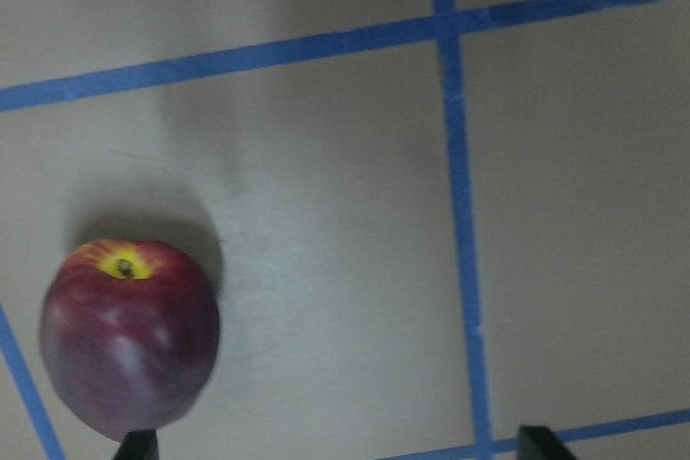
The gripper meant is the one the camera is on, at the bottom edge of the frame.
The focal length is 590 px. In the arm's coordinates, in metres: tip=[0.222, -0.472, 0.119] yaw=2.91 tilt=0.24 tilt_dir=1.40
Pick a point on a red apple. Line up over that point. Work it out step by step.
Red apple: pixel (128, 322)
Spot straight below the gripper: (310, 264)
Offset right in the picture ≈ -0.074 m
Offset up in the picture ≈ -0.002 m
Picture right, in the arm's axes = (cos(yaw), sin(yaw)) = (cos(2.91), sin(2.91)) = (-0.973, 0.230)
Picture up, in the arm's axes = (-sin(yaw), cos(yaw)) = (-0.230, -0.973)
Move = offset right · picture right + offset up · picture up = -0.074 · (-0.973, 0.230) + (-0.002) · (-0.230, -0.973) = (0.072, -0.015) m
Goal = tip + move = (0.222, -0.472) + (0.072, -0.015) = (0.294, -0.487) m
Distance to move = √(0.072² + (-0.015)²) = 0.074 m
Lined up already (within 0.02 m)? 0.074 ≥ 0.02, so no
